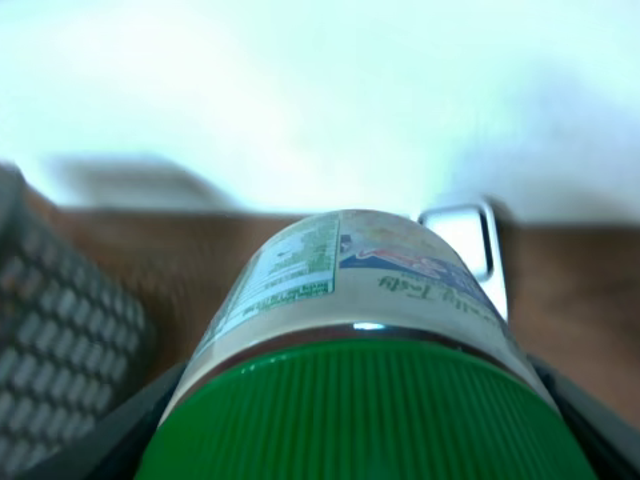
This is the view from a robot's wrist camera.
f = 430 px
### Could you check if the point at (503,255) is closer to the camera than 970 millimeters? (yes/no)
yes

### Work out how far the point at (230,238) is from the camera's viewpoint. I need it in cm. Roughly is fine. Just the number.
67

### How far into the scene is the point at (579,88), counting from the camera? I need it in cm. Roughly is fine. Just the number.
34

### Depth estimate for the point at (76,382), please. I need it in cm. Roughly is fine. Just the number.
49

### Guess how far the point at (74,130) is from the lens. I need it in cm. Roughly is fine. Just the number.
65

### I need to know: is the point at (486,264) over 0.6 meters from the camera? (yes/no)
no

